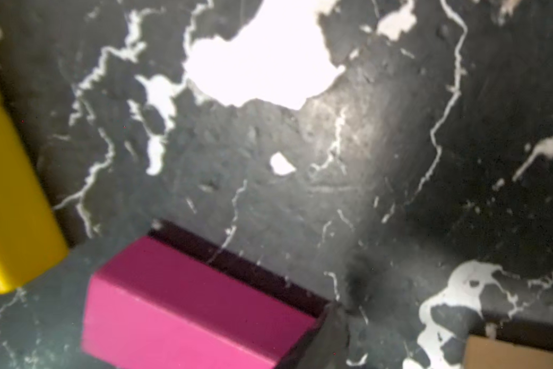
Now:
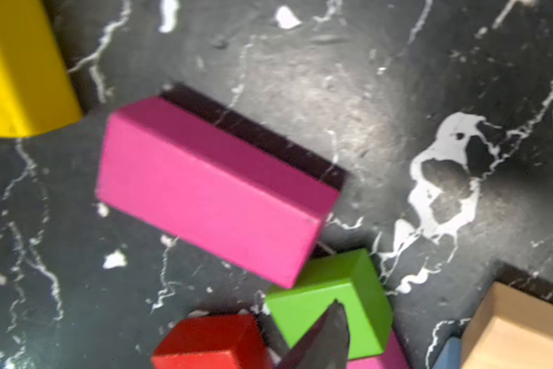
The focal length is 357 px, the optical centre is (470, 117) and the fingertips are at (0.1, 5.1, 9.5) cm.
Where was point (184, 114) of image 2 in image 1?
[174, 254]
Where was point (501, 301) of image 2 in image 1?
out of view
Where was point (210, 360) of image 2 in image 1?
out of view
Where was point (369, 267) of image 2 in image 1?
out of view
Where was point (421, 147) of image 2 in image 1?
[431, 292]
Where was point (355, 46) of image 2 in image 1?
[357, 193]
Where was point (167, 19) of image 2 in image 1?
[153, 162]
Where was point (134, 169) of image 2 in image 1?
[117, 324]
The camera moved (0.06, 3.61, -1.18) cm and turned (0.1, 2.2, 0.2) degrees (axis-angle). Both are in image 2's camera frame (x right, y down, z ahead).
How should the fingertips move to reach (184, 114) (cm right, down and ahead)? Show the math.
Match in image 1: (174, 254)
Lens distortion: small
Corrected for the turn = (174, 254) rotated by (-0.1, -2.2, -0.2) degrees = (150, 260)
Shift in y = 260 − 114 = 146 px
Pixels from centre = 260 − 117 = 143 px
Depth = (focal length × move down − pixels from centre × move ahead) / shift = (357 × 3.61 − 143 × (-1.18)) / 146 = (1288.77 − (-168.74)) / 146 = 1457.51 / 146 = 10.0 cm
Right of the camera = (x − centre x) × depth / focal length = (184 − 470) × 10.0 / 357 = -8.0 cm
Down from the camera = (y − centre y) × depth / focal length = (114 − 117) × 10.0 / 357 = -0.1 cm
Offset = (right, down, depth) − fingertips = (-8.0, -0.1, 10.0) − (0.1, 5.1, 9.5) = (-8.1, -5.2, 0.5) cm
Between the fingers? no
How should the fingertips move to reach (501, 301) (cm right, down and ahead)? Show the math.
Match in image 1: out of view, so can't triangulate
Depth ≈ 11.6 cm
Right of the camera ≈ 1.0 cm
Down from the camera ≈ 5.6 cm
Offset = (right, down, depth) − fingertips = (1.0, 5.6, 11.6) − (0.1, 5.1, 9.5) = (0.9, 0.5, 2.1) cm
Between the fingers? no
